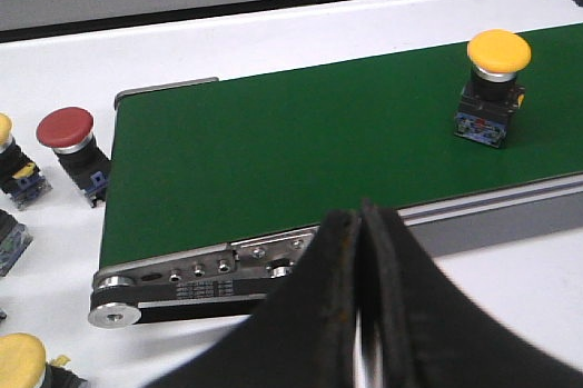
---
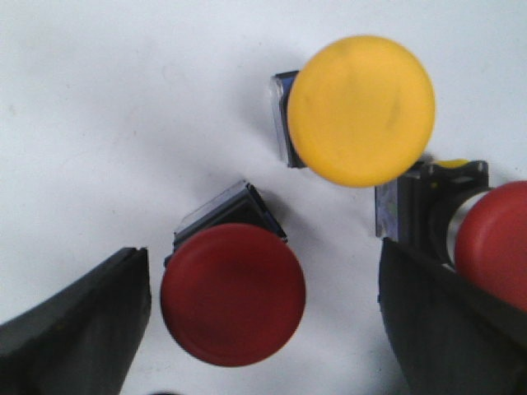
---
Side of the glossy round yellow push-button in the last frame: right.
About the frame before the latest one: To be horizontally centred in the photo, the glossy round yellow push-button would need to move right.
